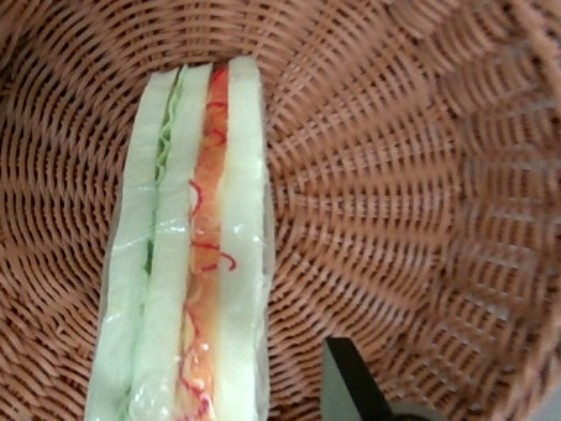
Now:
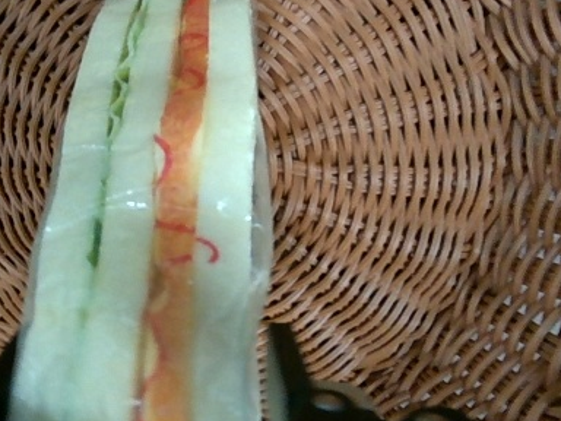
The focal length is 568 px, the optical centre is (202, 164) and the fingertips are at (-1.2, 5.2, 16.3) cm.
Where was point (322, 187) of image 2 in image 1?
[319, 214]
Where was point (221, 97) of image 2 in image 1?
[237, 152]
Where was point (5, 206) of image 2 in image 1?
[66, 239]
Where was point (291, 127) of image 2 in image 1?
[293, 168]
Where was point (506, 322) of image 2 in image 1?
[468, 313]
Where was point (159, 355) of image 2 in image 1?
[194, 332]
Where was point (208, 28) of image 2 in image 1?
[227, 100]
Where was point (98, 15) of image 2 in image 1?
[145, 89]
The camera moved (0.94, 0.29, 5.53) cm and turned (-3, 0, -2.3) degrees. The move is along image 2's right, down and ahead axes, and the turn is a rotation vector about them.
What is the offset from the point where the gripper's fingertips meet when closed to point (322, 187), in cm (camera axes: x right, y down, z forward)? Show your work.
Match in image 1: (319, 214)
Lens distortion: small
Corrected for the turn = (319, 214) rotated by (3, 0, 2.3) degrees = (317, 189)
Shift in x = 317 − 322 = -5 px, too small to triangulate
Depth by eye ≈ 19.9 cm
Right of the camera = (x − centre x) × depth ÷ focal length = (322 − 202) × 19.9 ÷ 568 = 4.2 cm
Down from the camera = (y − centre y) × depth ÷ focal length = (187 − 164) × 19.9 ÷ 568 = 0.8 cm
From the fingertips = (right, down, depth) − fingertips = (4.2, 0.8, 19.9) − (-1.2, 5.2, 16.3) = (5.4, -4.4, 3.6) cm
Between the fingers? no
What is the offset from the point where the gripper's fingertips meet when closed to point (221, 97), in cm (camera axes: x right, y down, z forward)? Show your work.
Match in image 1: (237, 152)
Lens distortion: small
Corrected for the turn = (237, 152) rotated by (3, 0, 2.3) degrees = (238, 124)
Shift in y = 124 − 97 = 27 px
Pixels from centre = 124 − 164 = -40 px
Depth = (focal length × move down − pixels from centre × move ahead) ÷ shift = (568 × 0.29 − (-40) × 5.53) ÷ 27 = (164.72 − (-221.2)) ÷ 27 = 385.92 ÷ 27 = 14.3 cm
Right of the camera = (x − centre x) × depth ÷ focal length = (221 − 202) × 14.3 ÷ 568 = 0.5 cm
Down from the camera = (y − centre y) × depth ÷ focal length = (97 − 164) × 14.3 ÷ 568 = -1.7 cm
From the fingertips = (right, down, depth) − fingertips = (0.5, -1.7, 14.3) − (-1.2, 5.2, 16.3) = (1.7, -6.9, -2.0) cm
Between the fingers? no
